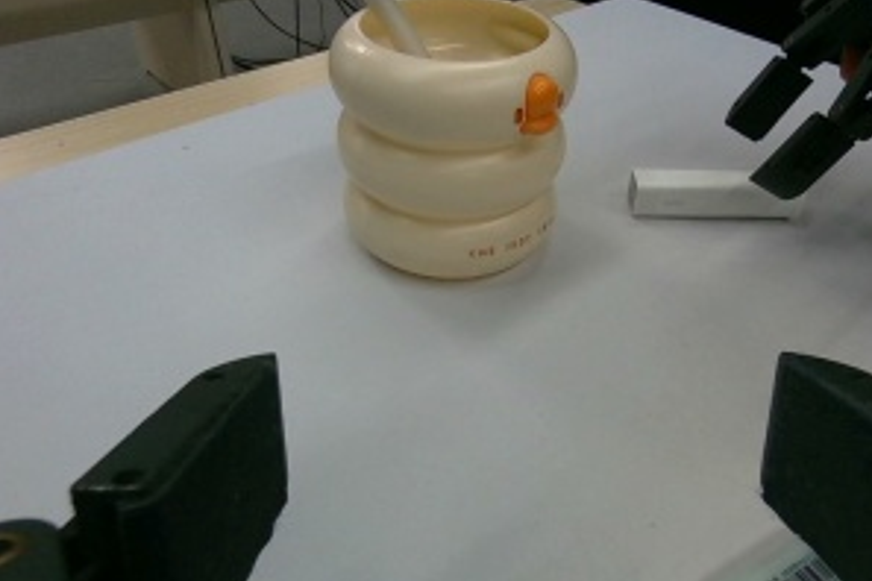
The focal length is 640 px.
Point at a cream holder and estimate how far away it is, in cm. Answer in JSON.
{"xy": [450, 139], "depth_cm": 24.0}
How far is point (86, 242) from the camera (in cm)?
30.6
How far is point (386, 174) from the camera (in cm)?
25.9
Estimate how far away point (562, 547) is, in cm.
20.6
